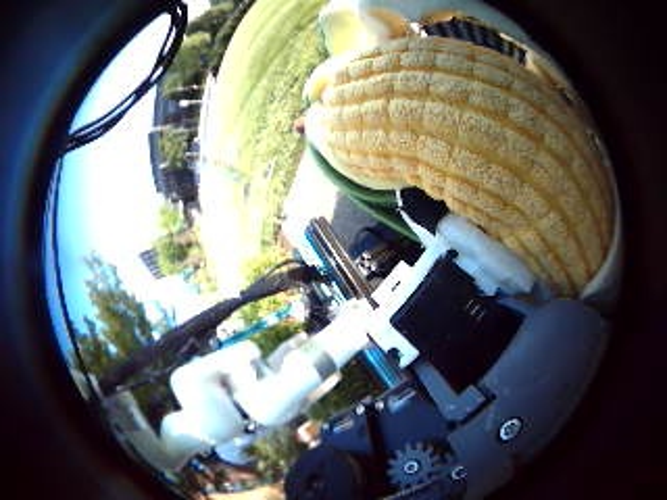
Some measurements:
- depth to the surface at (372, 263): 0.38 m
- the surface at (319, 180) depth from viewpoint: 1.38 m
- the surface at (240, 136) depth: 2.62 m
